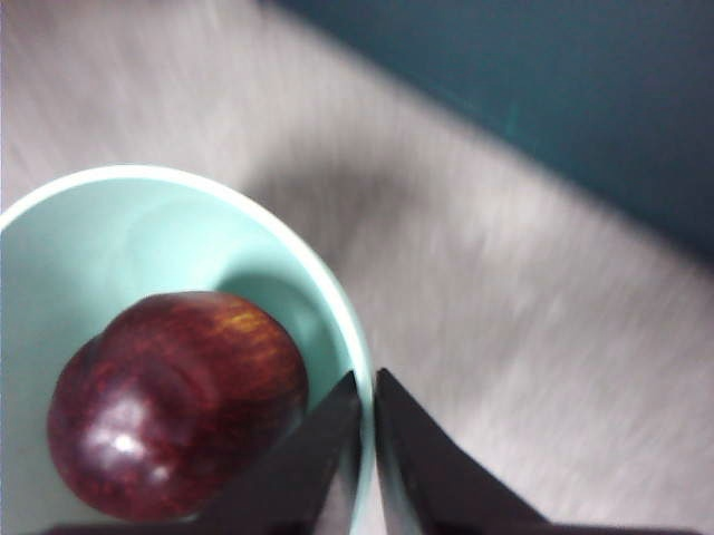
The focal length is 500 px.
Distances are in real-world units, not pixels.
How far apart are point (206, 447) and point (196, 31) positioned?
0.167 metres

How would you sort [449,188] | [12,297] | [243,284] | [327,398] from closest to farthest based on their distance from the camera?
[327,398] < [12,297] < [243,284] < [449,188]

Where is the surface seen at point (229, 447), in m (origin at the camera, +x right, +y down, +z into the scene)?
(-0.031, 0.041, 0.115)

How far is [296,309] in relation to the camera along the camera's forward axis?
0.508ft

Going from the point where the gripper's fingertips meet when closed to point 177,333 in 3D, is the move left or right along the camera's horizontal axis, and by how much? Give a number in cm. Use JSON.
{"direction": "left", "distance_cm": 4.6}

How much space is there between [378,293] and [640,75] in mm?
115

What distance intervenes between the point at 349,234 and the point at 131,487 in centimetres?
11.1

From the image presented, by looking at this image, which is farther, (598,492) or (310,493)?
(598,492)

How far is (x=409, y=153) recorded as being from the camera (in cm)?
18.6

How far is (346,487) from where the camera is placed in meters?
0.094

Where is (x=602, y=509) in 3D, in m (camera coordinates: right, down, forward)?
(0.080, 0.083, 0.171)

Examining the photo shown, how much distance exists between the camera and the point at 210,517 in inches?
2.66

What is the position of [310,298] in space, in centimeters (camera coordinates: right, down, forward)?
(-1.6, 0.9, 14.7)

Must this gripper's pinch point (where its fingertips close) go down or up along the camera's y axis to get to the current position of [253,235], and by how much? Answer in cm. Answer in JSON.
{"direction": "up", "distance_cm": 3.8}

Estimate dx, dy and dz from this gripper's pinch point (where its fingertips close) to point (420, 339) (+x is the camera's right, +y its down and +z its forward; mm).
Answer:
(19, -3, 62)

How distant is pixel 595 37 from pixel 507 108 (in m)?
0.036

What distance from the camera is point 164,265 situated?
151mm

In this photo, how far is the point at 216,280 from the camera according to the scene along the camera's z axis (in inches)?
6.23

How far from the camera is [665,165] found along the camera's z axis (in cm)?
16.5

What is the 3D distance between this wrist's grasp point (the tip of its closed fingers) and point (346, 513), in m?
0.032

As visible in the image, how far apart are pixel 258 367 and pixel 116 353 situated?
3.3 cm

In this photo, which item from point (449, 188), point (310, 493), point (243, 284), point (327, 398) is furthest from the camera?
point (449, 188)

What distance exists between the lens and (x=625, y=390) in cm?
17.0

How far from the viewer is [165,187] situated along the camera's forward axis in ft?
0.389

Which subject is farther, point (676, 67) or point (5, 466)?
point (676, 67)

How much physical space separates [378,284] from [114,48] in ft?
0.491
